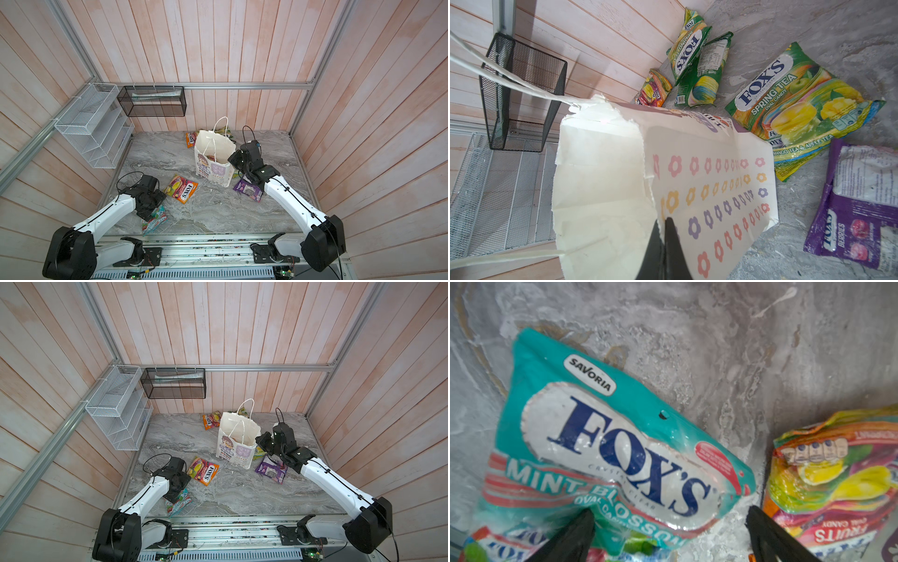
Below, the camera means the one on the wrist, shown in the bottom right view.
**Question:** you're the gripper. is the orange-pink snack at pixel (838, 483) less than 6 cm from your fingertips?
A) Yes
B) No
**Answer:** B

